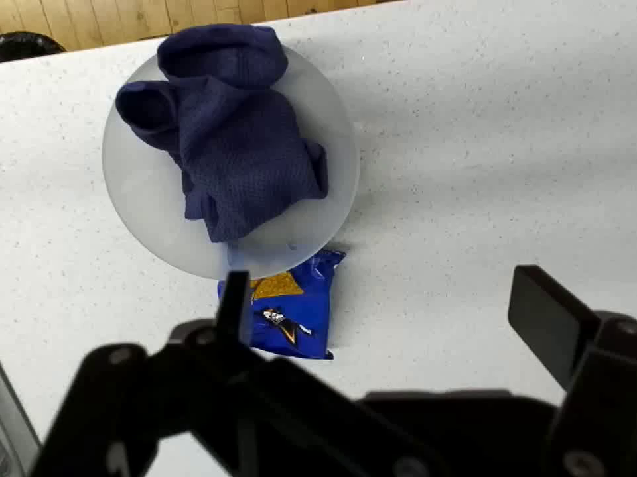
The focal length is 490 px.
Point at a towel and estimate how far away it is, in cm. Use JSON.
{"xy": [210, 114], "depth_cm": 36.4}
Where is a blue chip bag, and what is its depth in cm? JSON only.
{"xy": [290, 295], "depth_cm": 48.8}
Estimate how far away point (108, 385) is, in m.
0.10
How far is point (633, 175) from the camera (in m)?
0.49
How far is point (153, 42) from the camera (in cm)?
41.7
